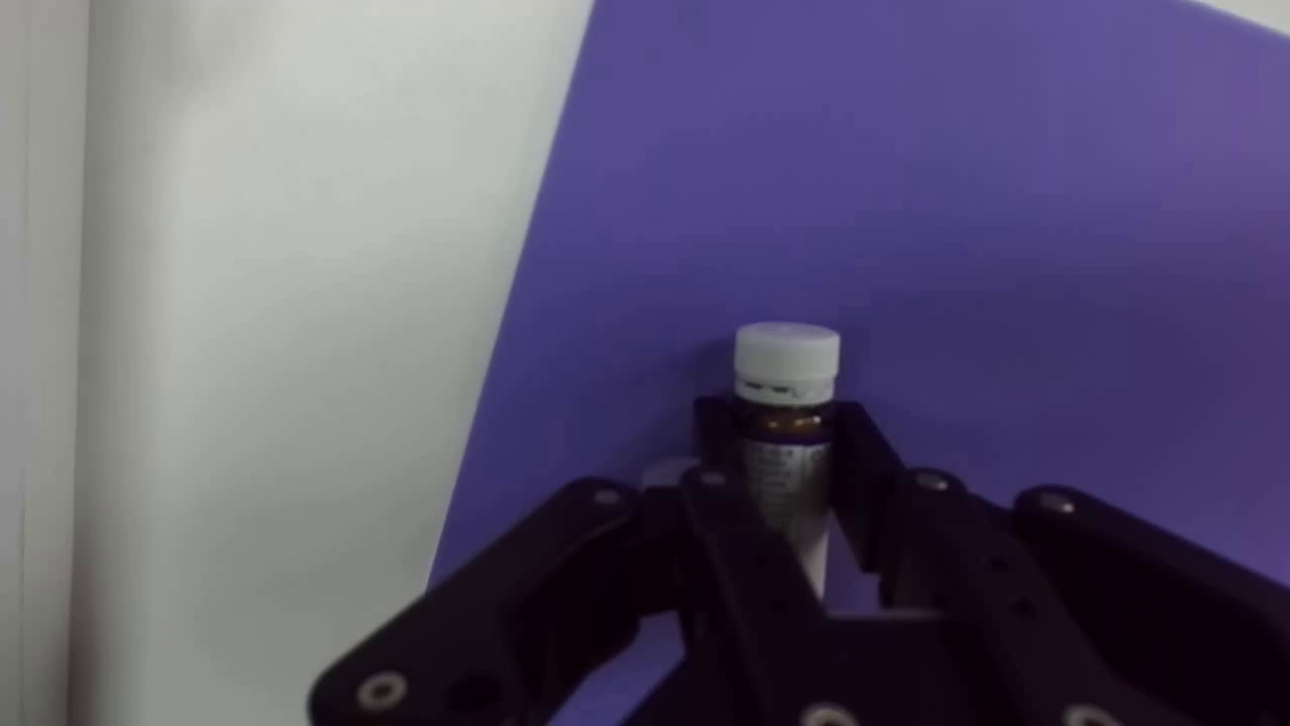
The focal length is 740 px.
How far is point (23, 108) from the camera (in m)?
0.15
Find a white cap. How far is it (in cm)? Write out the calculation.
Position in the image: (788, 353)
Endpoints: (734, 361), (838, 367)
Size in the image = sqrt((838 - 734)^2 + (367 - 361)^2) = 104 px
True size ≈ 2.2 cm
Distance from the camera = focal length * true size / size in the image = 740 * 2.2 / 104 = 15.7 cm
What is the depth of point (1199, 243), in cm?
16.9
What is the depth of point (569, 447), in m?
0.19
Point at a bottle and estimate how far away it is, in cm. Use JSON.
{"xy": [790, 468], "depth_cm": 15.6}
